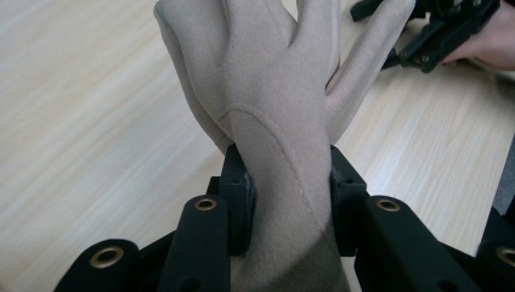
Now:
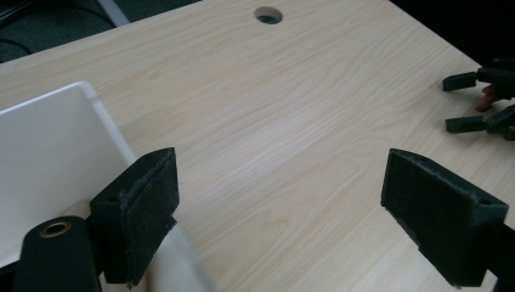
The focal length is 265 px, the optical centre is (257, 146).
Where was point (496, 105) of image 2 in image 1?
[413, 23]
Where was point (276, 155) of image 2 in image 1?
[157, 156]
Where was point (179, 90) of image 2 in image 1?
[3, 100]
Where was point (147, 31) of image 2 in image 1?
out of view
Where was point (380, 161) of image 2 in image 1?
hidden
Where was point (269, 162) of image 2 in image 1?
[148, 169]
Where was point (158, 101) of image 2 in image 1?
out of view
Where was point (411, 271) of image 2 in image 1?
hidden
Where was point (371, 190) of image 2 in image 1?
hidden
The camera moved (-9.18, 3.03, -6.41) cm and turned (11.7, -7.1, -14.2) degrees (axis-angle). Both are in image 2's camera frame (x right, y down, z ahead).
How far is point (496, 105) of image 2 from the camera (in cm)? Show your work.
In image 1: (413, 23)
Lens distortion: small
Without the rotation = (413, 23) rotated by (-11.7, 7.1, 14.2) degrees = (470, 122)
Shift in x = 470 − 496 = -26 px
Pixels from centre = 470 − 257 = 213 px
Depth = (focal length × move right − pixels from centre × move ahead) / shift = (265 × (-9.18) − 213 × (-6.41)) / (-26) = (-2432.7 − (-1365.33)) / (-26) = -1067.37 / (-26) = 41.1 cm
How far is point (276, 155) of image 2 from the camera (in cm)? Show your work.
In image 1: (157, 156)
Lens distortion: small
Without the rotation = (157, 156) rotated by (-11.7, 7.1, 14.2) degrees = (185, 189)
Shift in x = 185 − 276 = -91 px
Pixels from centre = 185 − 257 = -72 px
Depth = (focal length × move right − pixels from centre × move ahead) / shift = (265 × (-9.18) − (-72) × (-6.41)) / (-91) = (-2432.7 − 461.52) / (-91) = -2894.22 / (-91) = 31.8 cm
